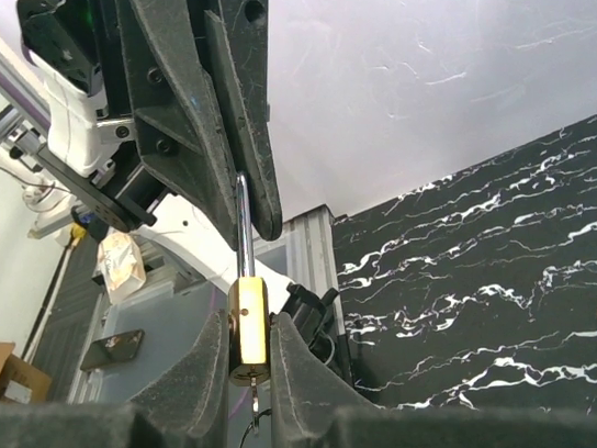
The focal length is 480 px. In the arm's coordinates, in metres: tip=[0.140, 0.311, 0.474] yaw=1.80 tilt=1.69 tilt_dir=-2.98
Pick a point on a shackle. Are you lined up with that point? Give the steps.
Shackle: pixel (243, 230)
Spot straight below the gripper: (252, 321)
Error right in the picture ~ 0.005 m
Error up in the picture ~ 0.026 m
Picture right, in the arm's axes = (cos(yaw), sin(yaw)) = (cos(1.80), sin(1.80)) = (-0.227, 0.974)
Picture up, in the arm's axes = (-sin(yaw), cos(yaw)) = (-0.974, -0.227)
Move = error right * picture right + error up * picture up = 0.005 * (-0.227, 0.974) + 0.026 * (-0.974, -0.227) = (-0.026, -0.001) m
New position = tip + move = (0.140, 0.311) + (-0.026, -0.001) = (0.114, 0.310) m
Length of the move = sqrt((-0.026)**2 + (-0.001)**2) = 0.026 m
Lined up (within 0.02 m)? 0.026 >= 0.02, so no
